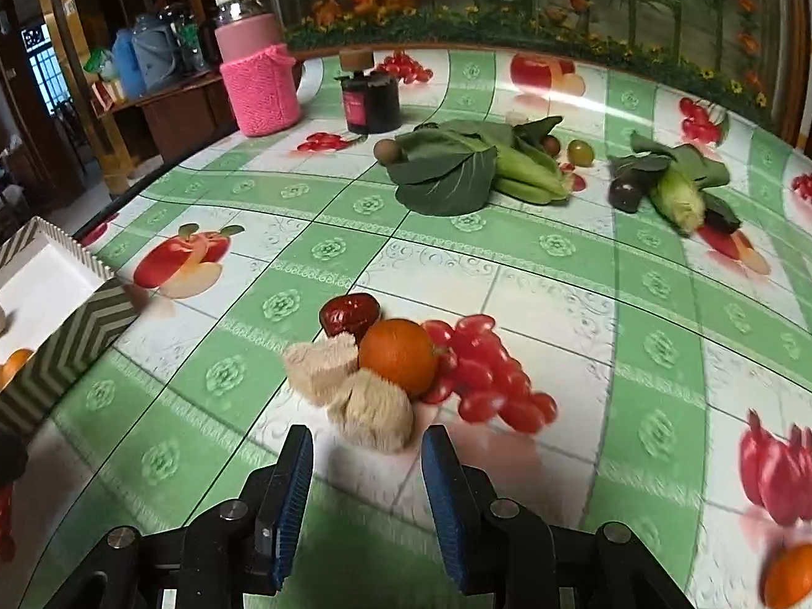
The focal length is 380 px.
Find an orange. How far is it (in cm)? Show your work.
Position in the image: (397, 349)
Edges: (367, 332), (434, 373)
Apparent span = √((434 - 367)² + (373 - 332)²) = 79 px
Physical span ≈ 2.9 cm
Distance from the camera = focal length · physical span / apparent span = 380 · 2.9 / 79 = 13.9 cm
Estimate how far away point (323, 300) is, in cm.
19.9
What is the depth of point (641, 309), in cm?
16.6
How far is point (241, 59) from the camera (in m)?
0.318
